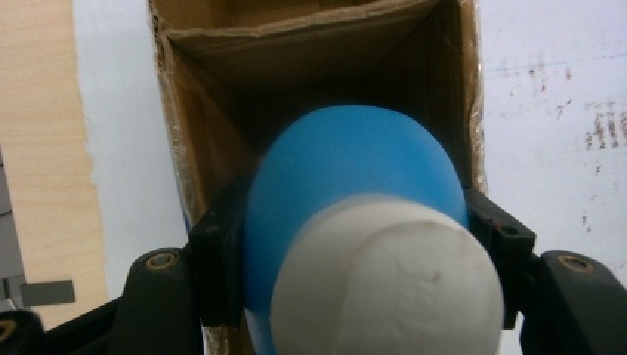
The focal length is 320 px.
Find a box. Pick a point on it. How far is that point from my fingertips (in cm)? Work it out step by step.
Where the fingertips would meet: pixel (341, 199), depth ~ 11.4 cm
Box: pixel (263, 61), depth ~ 13.6 cm
Forward = object depth - fingertip depth = 13.6 - 11.4 = 2.2 cm
Right of the fingertips ~ -3.1 cm
Down from the fingertips ~ -5.7 cm
Total distance = sqrt(forward**2 + right**2 + down**2) = sqrt(2.2**2 + (-3.1)**2 + (-5.7)**2) = 6.9 cm
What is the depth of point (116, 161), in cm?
27.1
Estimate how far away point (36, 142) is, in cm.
27.1
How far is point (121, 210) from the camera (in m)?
0.275
